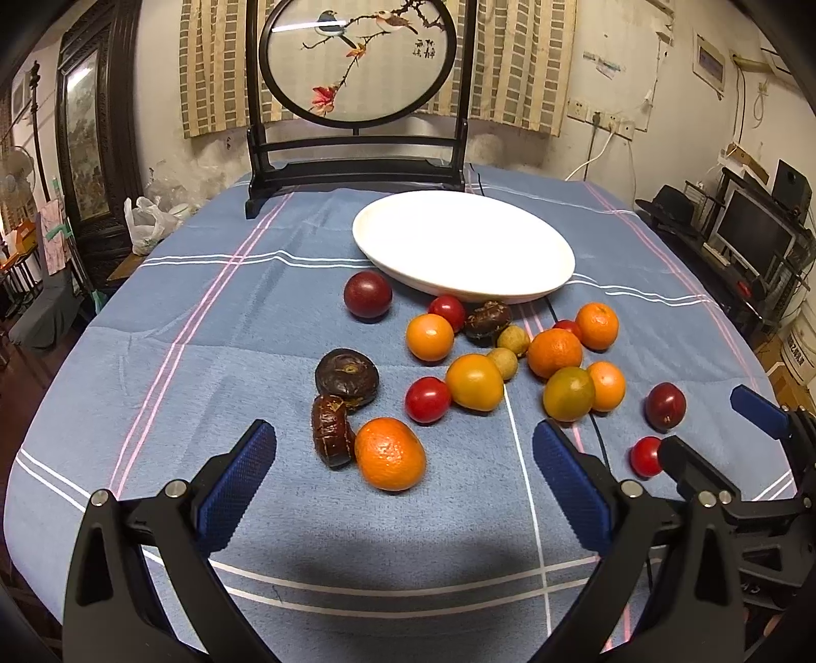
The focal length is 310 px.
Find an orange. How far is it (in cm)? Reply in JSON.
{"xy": [390, 454], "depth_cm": 15.4}
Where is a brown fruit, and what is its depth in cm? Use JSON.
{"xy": [332, 431], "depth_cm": 16.1}
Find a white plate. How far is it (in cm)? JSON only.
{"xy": [555, 264], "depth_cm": 33.1}
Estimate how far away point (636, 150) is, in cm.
90.7
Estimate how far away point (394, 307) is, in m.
0.289
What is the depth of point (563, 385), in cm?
19.1
